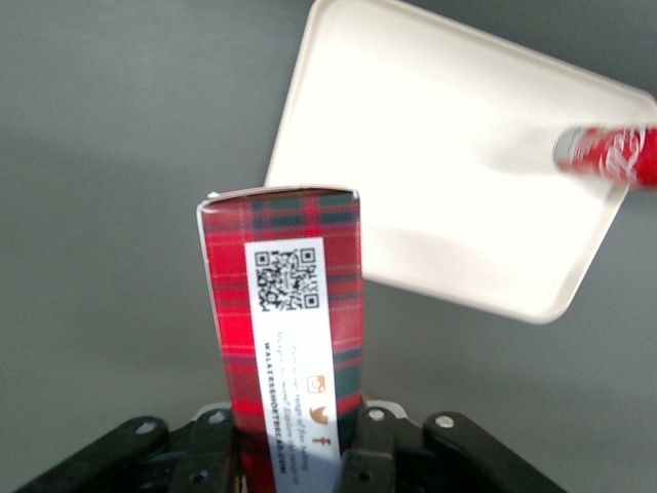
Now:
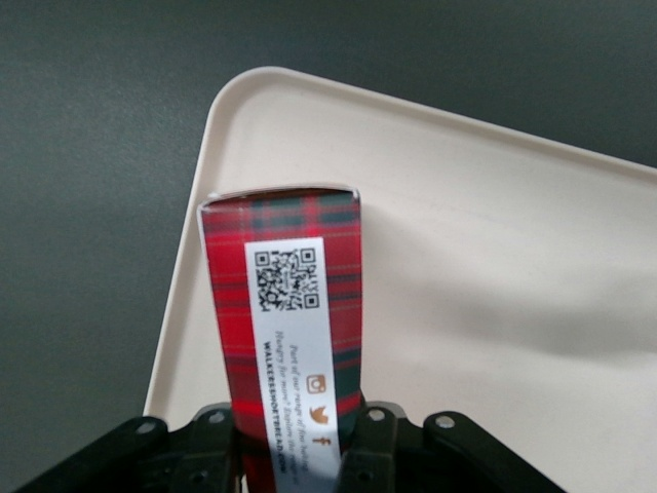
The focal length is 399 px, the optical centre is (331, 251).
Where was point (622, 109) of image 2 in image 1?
[547, 24]
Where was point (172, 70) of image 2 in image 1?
out of view
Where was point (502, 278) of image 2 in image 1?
[466, 124]
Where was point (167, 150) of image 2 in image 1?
[281, 33]
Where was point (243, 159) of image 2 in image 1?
[326, 41]
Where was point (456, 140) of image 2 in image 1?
[449, 37]
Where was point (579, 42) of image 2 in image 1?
out of view
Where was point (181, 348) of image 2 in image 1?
[284, 154]
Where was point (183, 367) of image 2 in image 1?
[284, 165]
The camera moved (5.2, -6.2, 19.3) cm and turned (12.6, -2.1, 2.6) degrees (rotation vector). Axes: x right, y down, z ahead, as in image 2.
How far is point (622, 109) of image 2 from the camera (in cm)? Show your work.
In image 1: (547, 24)
Lens distortion: small
Corrected for the turn = (547, 24) rotated by (-12.6, 2.1, -2.6) degrees = (537, 117)
Parallax in x = 537 - 622 = -85 px
Pixels from centre = 537 - 331 = 206 px
Depth = (focal length * move right - pixels from centre * move ahead) / parallax = (399 * 5.2 - 206 * 19.3) / (-85) = (2074.8 - 3975.8) / (-85) = -1901 / (-85) = 22.4 cm
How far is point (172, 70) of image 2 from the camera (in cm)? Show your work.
In image 1: out of view, so can't triangulate
Estimated depth ~ 21.8 cm
